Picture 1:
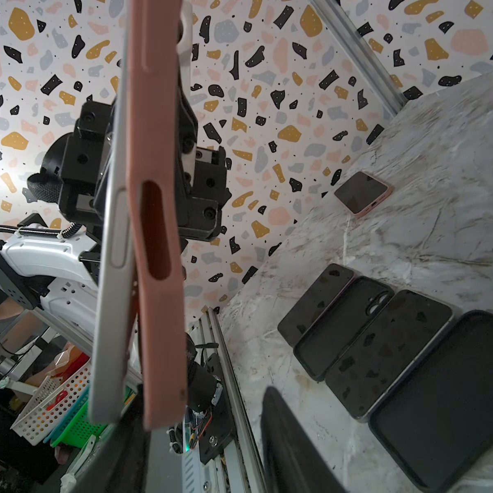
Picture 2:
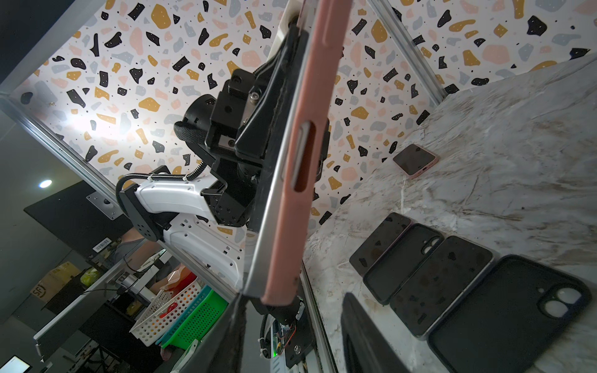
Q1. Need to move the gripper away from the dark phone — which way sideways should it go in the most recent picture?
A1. left

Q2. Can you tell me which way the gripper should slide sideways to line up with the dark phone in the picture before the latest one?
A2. right

